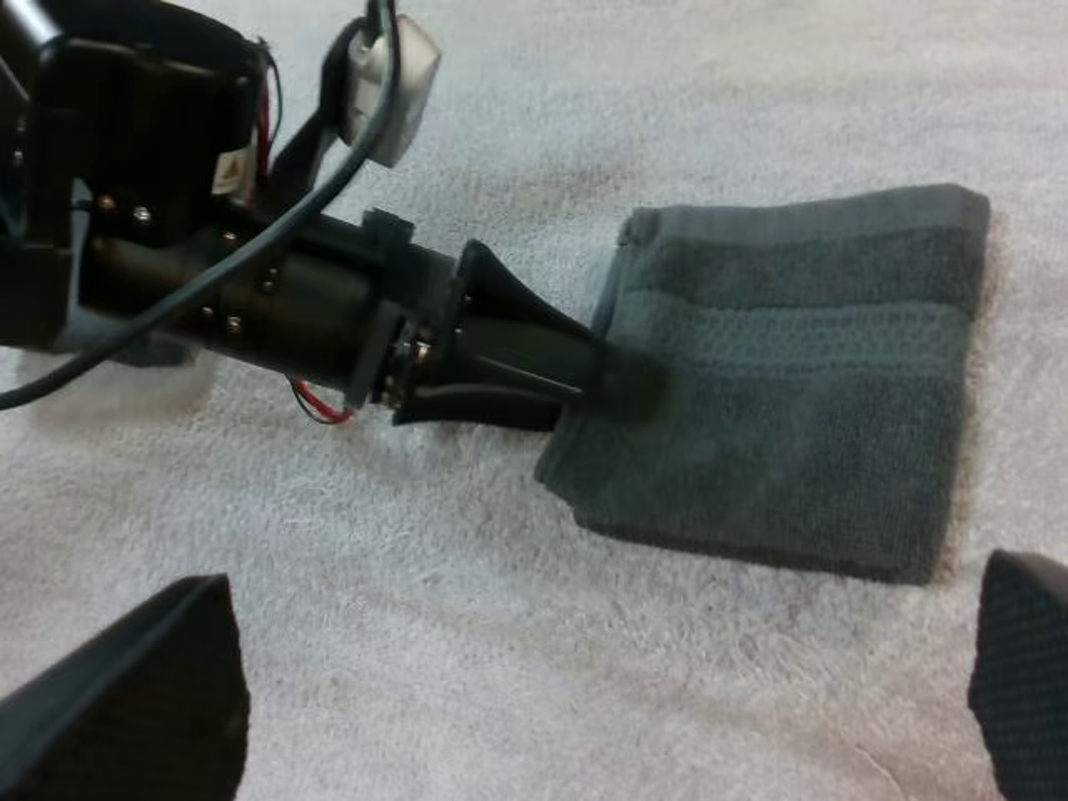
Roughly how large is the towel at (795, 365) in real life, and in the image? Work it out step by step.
Real span ≈ 14.3 cm
Edges: (610, 340), (967, 390)
Apparent span = √((967 − 610)² + (390 − 340)²) = 360 px
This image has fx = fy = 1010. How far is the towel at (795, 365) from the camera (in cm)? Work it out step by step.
Depth = focal length × real span / apparent span = 1010 × 14.3 / 360 = 40.1 cm
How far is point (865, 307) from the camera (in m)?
0.401
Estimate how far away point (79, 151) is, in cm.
27.6
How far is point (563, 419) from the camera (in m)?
0.415
